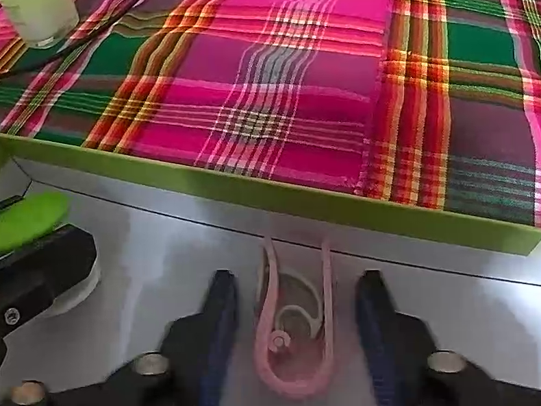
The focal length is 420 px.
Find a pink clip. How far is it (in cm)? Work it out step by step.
Position in the image: (294, 341)
Edge pixels: (259, 316), (333, 322)
Span in pixels = √((333 - 259)² + (322 - 316)²) = 74 px
True span ≈ 2.0 cm
Depth = focal length · true span / span in pixels = 420 · 2.0 / 74 = 11.4 cm
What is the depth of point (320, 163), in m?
0.160
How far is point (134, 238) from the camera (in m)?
0.148
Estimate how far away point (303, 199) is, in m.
0.117
